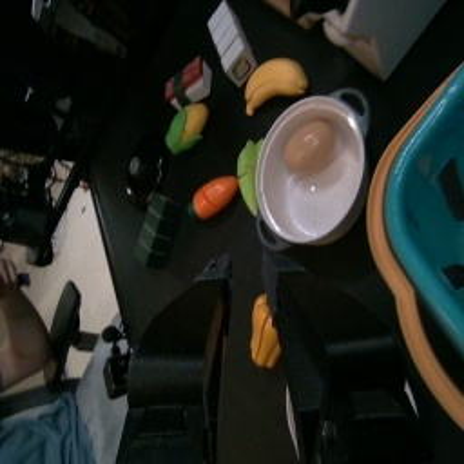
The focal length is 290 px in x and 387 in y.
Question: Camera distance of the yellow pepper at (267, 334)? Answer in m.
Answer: 0.327 metres

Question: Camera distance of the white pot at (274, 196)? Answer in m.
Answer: 0.342 metres

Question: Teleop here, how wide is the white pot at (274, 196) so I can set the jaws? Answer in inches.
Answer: 4.7 inches

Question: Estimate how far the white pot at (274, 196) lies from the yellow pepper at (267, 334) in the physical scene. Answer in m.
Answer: 0.121 metres

